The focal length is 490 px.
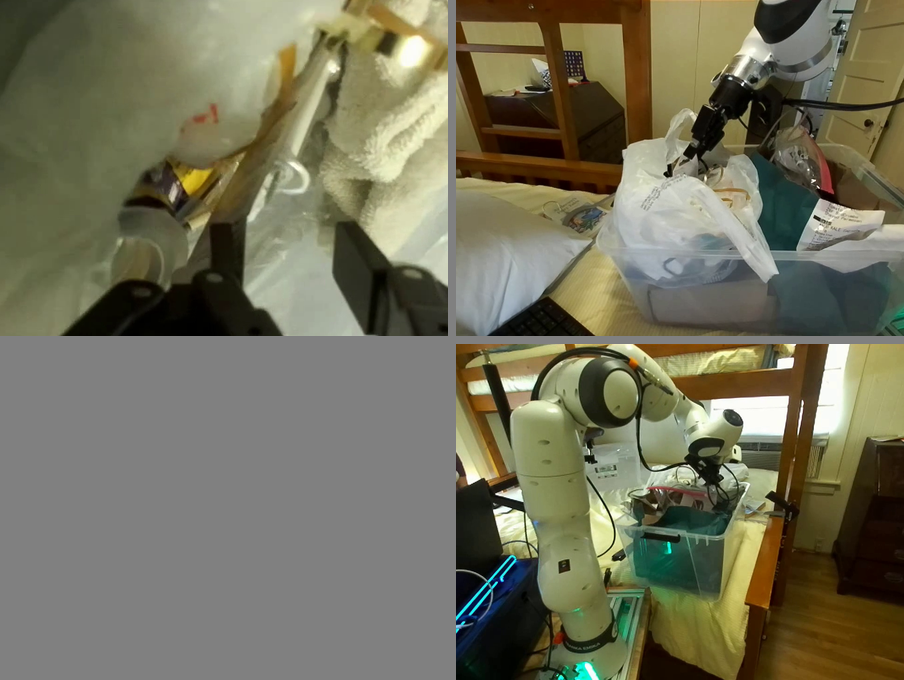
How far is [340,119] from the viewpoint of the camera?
199mm

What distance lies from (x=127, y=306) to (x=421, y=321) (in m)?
0.06

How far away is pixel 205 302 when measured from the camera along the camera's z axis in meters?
0.11

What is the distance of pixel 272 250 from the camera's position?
0.27 metres

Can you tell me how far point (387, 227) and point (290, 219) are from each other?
5.3 centimetres

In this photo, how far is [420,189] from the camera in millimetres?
219

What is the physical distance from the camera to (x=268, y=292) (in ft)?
0.91

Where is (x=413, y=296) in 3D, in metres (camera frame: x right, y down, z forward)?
(0.044, 0.031, 0.116)

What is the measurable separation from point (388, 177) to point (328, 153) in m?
0.03

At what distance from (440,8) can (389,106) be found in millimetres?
39

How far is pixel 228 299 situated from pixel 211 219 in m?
0.06

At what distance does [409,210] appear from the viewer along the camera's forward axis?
0.23 meters

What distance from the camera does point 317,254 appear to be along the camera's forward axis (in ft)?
0.90

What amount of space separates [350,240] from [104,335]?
0.285 feet

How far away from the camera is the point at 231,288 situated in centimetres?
11.9

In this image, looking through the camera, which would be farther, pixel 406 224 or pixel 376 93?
pixel 406 224

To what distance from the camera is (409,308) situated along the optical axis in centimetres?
10.6

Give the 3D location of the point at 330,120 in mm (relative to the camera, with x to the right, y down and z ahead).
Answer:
(43, -19, 204)

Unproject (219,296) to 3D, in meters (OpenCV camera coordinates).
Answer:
(-0.001, 0.030, 0.114)
